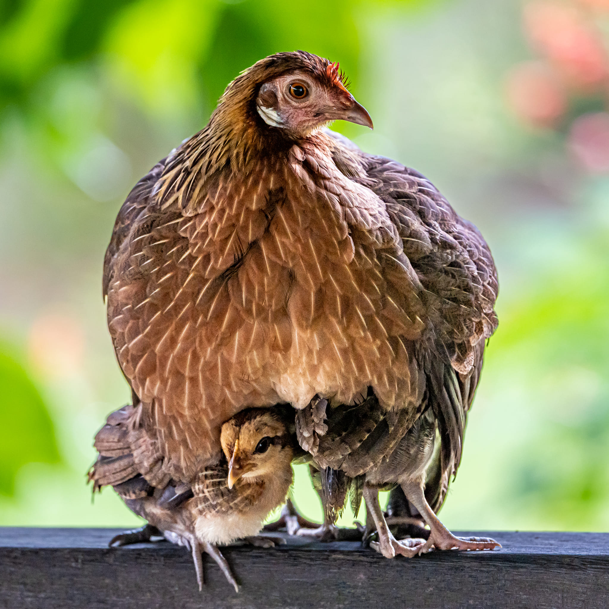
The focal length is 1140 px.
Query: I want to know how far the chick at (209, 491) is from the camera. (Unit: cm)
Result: 63
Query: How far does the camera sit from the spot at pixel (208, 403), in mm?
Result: 613
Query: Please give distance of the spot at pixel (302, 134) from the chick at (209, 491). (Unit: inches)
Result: 8
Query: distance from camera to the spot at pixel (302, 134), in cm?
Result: 59
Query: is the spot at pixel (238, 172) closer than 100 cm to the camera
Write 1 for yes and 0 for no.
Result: 1
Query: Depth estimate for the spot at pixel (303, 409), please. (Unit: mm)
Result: 613
